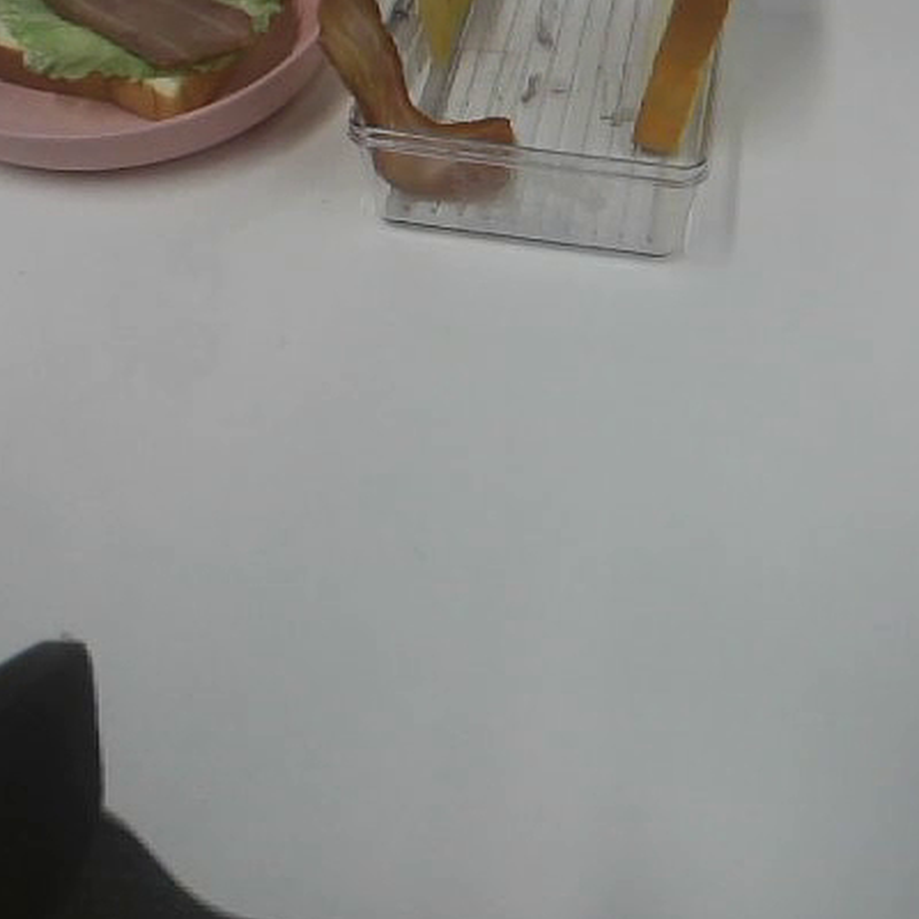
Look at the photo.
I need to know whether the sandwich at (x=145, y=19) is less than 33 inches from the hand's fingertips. Yes.
